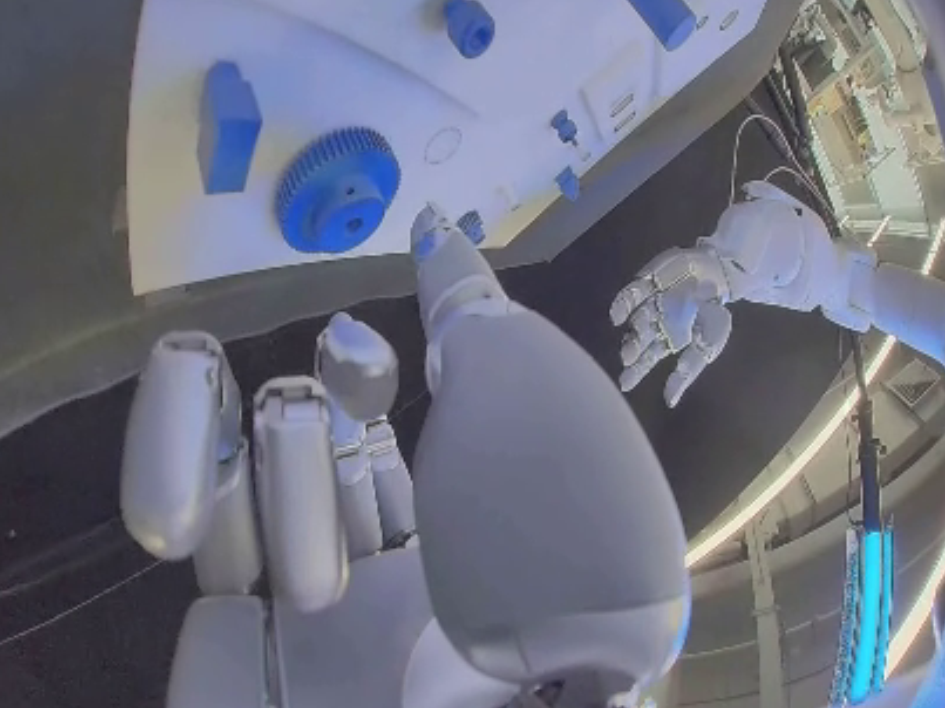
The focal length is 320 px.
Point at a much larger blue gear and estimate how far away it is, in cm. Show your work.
Pixel: (341, 188)
Endpoints: (288, 240), (386, 143)
Span in pixels = √((386 - 288)² + (240 - 143)²) = 138 px
Actual span ≈ 5.7 cm
Distance = focal length · actual span / span in pixels = 320 · 5.7 / 138 = 13.2 cm
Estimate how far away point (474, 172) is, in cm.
20.6
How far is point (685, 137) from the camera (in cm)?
42.2
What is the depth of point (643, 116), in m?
0.250
